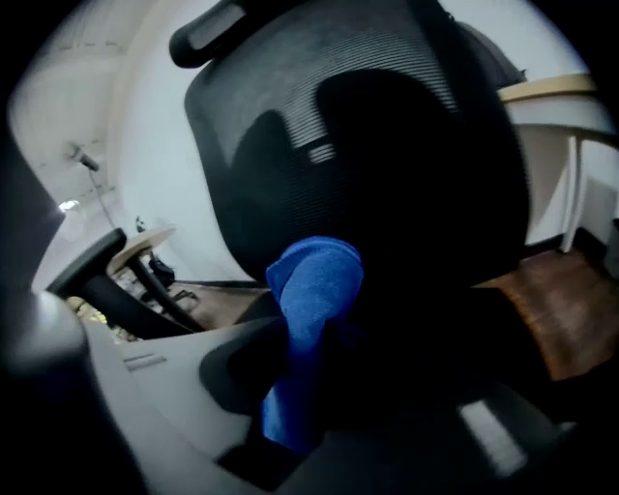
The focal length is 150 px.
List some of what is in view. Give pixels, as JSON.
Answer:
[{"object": "mesh backrest", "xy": [387, 144]}, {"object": "cloth", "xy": [309, 308]}]

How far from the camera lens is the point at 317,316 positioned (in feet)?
0.308

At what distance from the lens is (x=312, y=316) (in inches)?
3.70
